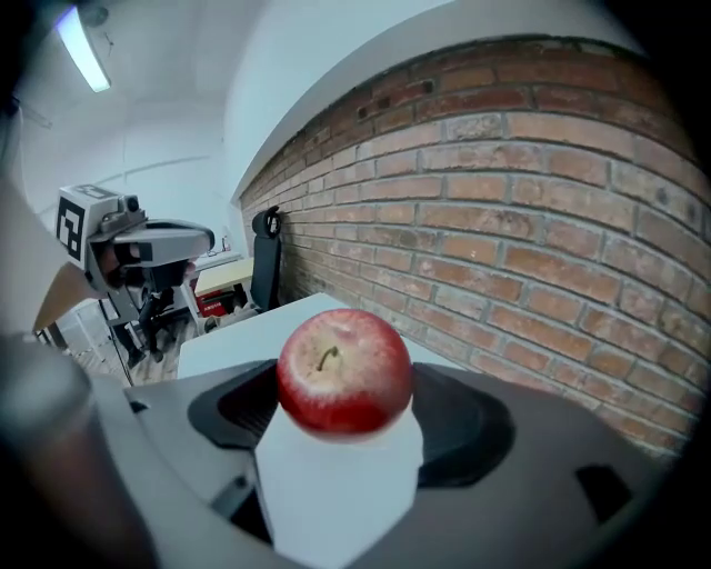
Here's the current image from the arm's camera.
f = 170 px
- Give me the depth of the round red apple seen at (346,372). Report lengths in mm.
- 65 millimetres.
- If you measured straight from point (409,372) to the round red apple seen at (346,372) with a ruler, what would you get (mm)?
- 33 millimetres.
- Point (301,370): more than 100 millimetres from the lens or not?
- No.
- Is point (409,372) or point (434,198) the nearer one?
- Point (409,372).
- Let me check the distance from point (289,372) to point (437,220). Report lengths in mm.
- 368 millimetres.
